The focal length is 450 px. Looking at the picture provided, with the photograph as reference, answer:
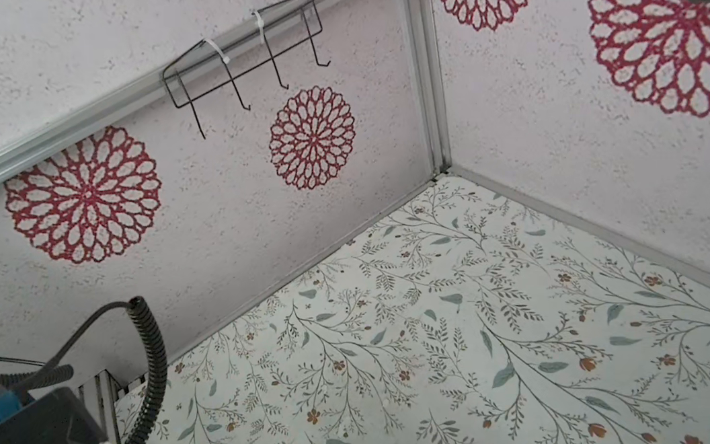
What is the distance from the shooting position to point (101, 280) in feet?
2.149

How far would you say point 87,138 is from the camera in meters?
0.575

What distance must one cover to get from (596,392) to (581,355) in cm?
4.5

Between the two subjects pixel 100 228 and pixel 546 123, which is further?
pixel 546 123

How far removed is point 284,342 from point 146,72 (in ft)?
1.366

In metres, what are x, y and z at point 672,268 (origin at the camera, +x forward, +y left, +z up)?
(0.628, -0.385, -0.055)

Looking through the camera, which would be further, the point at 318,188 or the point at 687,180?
the point at 318,188

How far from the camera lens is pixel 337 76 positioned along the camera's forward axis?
2.521 ft

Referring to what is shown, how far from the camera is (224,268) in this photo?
2.554 ft

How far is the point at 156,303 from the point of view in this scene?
72.5 cm

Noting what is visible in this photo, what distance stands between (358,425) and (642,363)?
31.6 cm

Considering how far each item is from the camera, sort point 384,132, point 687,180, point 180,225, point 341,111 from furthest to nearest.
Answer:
point 384,132
point 341,111
point 180,225
point 687,180

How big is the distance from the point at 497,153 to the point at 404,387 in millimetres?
439

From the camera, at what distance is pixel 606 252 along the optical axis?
66.9 cm

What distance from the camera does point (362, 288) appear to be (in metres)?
0.719

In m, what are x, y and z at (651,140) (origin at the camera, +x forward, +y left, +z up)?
(0.613, -0.352, 0.092)

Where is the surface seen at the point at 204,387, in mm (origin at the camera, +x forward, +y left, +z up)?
(640, 227, -231)

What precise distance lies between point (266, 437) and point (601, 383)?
388mm

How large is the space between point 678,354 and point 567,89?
33.1 centimetres

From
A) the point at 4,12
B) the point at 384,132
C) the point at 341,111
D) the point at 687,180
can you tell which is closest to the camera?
the point at 4,12

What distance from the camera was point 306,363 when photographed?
63.6 centimetres

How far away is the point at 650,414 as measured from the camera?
19.68 inches

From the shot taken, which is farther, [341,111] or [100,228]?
[341,111]
